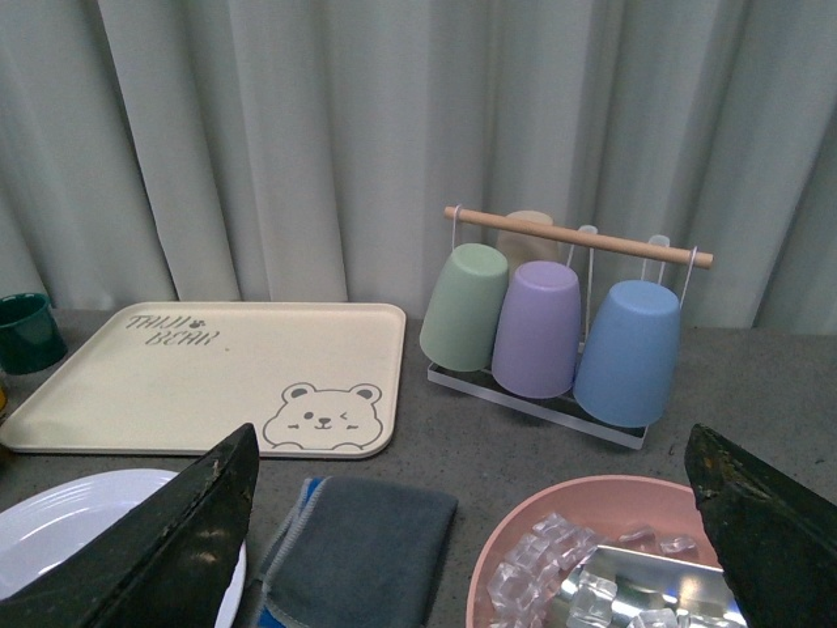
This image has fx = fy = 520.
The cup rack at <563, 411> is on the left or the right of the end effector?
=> right
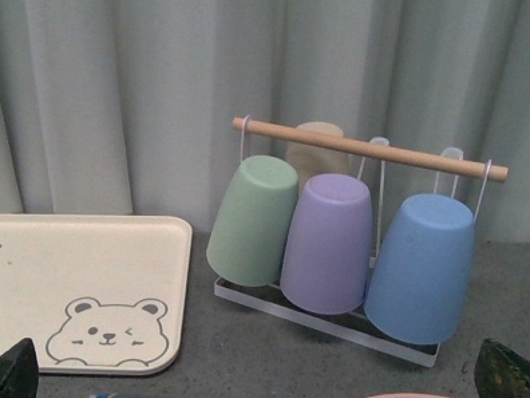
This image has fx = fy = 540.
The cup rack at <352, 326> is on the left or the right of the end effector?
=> right
